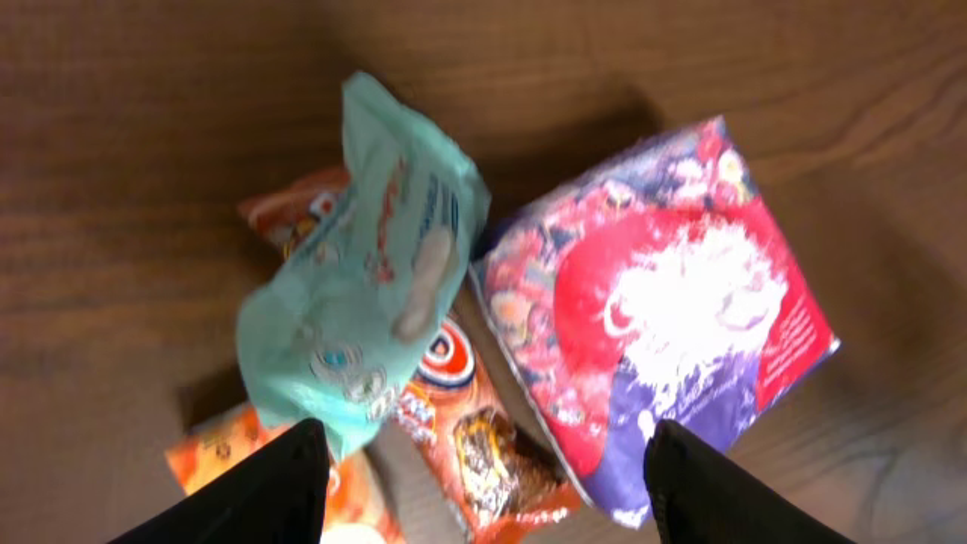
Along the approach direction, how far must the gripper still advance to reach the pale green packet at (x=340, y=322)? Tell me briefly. 2.1 in from the fingertips.
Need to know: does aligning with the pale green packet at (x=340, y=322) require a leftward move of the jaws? yes
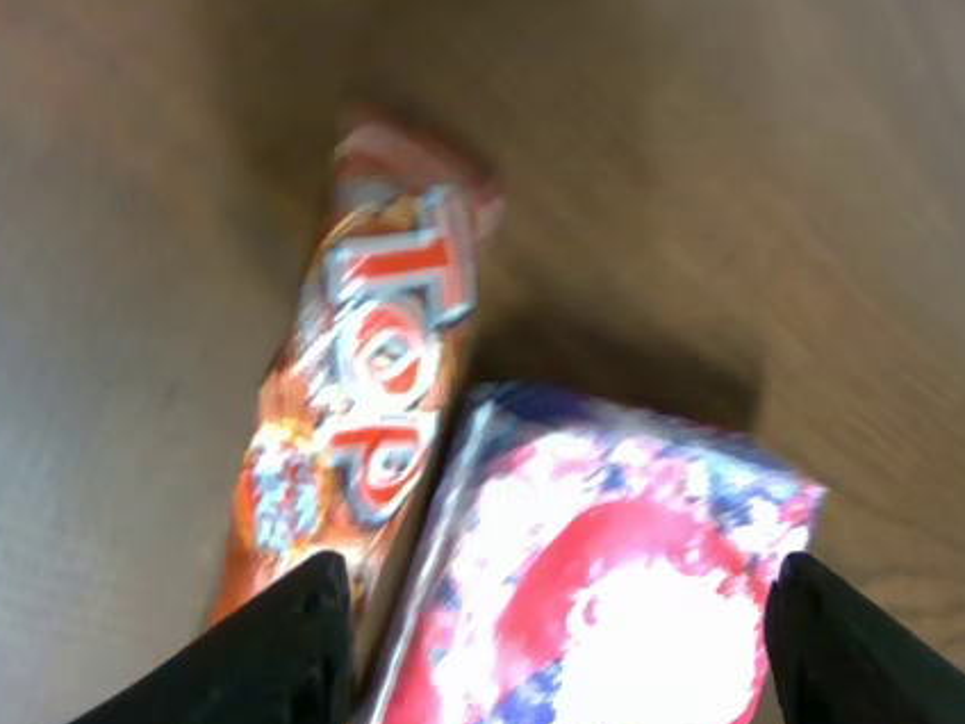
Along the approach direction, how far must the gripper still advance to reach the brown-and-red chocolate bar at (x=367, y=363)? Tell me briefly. 3.6 in from the fingertips.
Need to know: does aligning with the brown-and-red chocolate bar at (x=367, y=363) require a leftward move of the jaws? yes
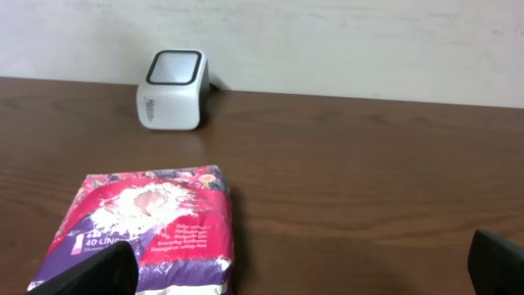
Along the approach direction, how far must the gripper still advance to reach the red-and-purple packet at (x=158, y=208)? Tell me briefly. 5.5 in from the fingertips.
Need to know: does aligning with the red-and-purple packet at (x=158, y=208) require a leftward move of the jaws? yes
